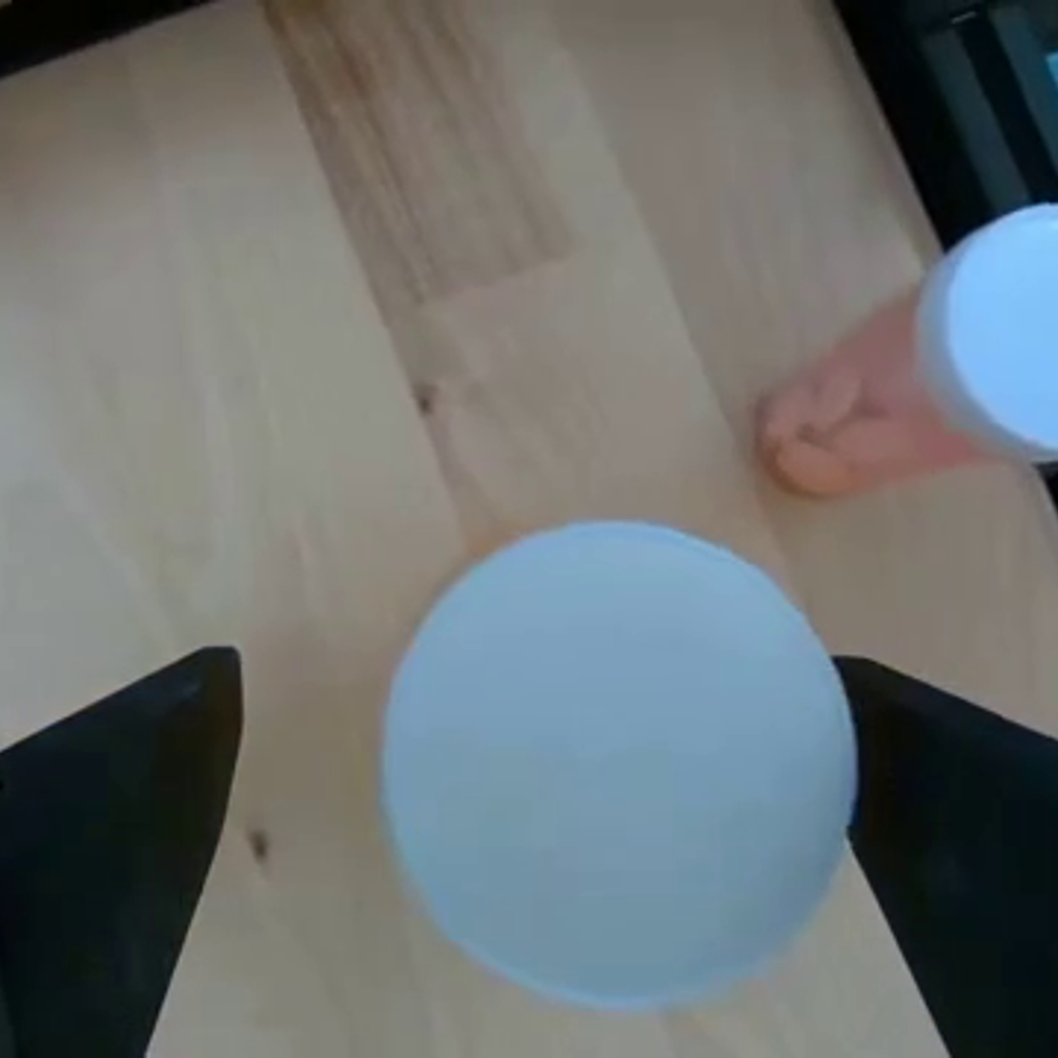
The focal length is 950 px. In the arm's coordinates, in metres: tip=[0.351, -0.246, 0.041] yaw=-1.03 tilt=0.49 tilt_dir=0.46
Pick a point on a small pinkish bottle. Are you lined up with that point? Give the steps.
Small pinkish bottle: pixel (1024, 336)
Going straight down, the gripper lands at: (534, 704)
Offset right in the picture ≈ 0.047 m
Offset up in the picture ≈ 0.037 m
Picture right, in the arm's axes = (cos(yaw), sin(yaw)) = (cos(-1.03), sin(-1.03)) = (0.515, -0.857)
Picture up, in the arm's axes = (-sin(yaw), cos(yaw)) = (0.857, 0.515)
Move = offset right · picture right + offset up · picture up = 0.047 · (0.515, -0.857) + 0.037 · (0.857, 0.515) = (0.056, -0.021) m
Goal = tip + move = (0.351, -0.246) + (0.056, -0.021) = (0.407, -0.267) m
Distance to move = √(0.056² + (-0.021)²) = 0.060 m
Lined up (within 0.02 m)? 0.060 ≥ 0.02, so no
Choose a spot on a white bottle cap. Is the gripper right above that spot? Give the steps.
White bottle cap: pixel (615, 756)
Going straight down, the gripper lands at: (534, 704)
Offset right in the picture ≈ 0.005 m
Offset up in the picture ≈ -0.004 m
Picture right, in the arm's axes = (cos(yaw), sin(yaw)) = (cos(-1.03), sin(-1.03)) = (0.515, -0.857)
Picture up, in the arm's axes = (-sin(yaw), cos(yaw)) = (0.857, 0.515)
Move = offset right · picture right + offset up · picture up = 0.005 · (0.515, -0.857) + (-0.004) · (0.857, 0.515) = (-0.001, -0.006) m
Goal = tip + move = (0.351, -0.246) + (-0.001, -0.006) = (0.350, -0.252) m
Distance to move = √((-0.001)² + (-0.006)²) = 0.006 m
Lined up (within 0.02 m)? 0.006 < 0.02, so yes
